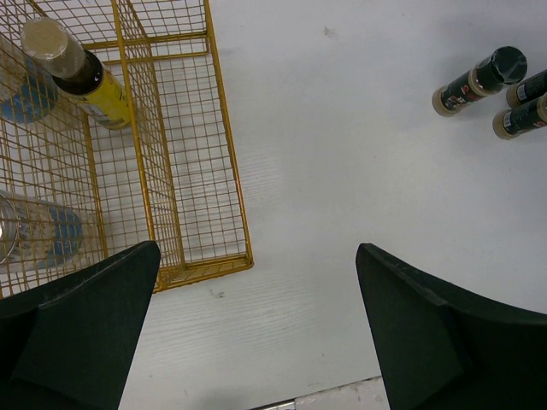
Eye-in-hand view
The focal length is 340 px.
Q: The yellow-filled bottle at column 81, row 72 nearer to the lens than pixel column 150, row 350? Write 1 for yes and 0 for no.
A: 1
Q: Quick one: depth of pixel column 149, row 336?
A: 37.9 centimetres.
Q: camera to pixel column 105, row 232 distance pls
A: 37.5 centimetres.
